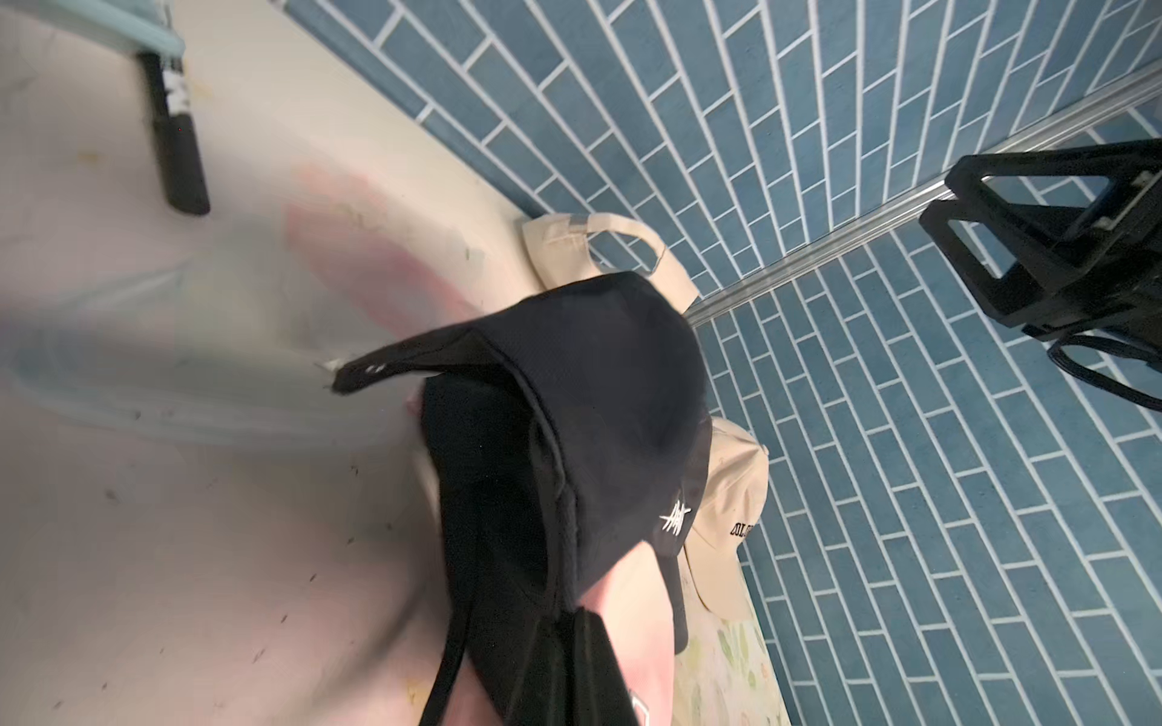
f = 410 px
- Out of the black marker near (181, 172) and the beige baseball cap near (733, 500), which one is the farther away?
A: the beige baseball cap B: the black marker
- A
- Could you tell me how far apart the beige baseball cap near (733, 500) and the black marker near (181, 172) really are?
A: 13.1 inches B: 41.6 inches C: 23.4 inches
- C
